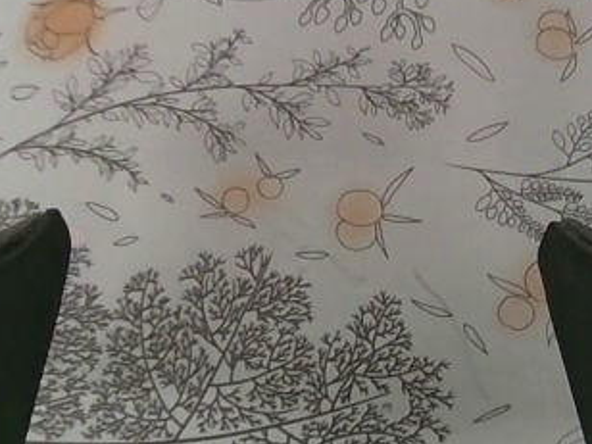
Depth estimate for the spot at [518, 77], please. 18.7 centimetres.
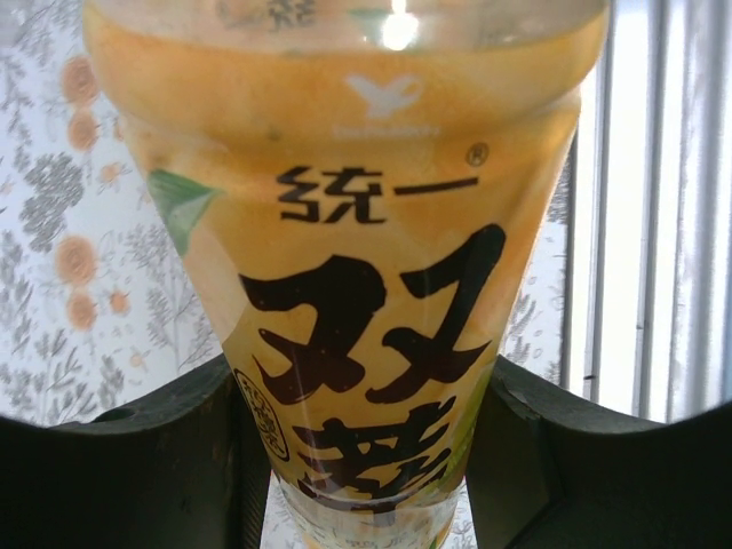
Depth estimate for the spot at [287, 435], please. 8.3 centimetres.
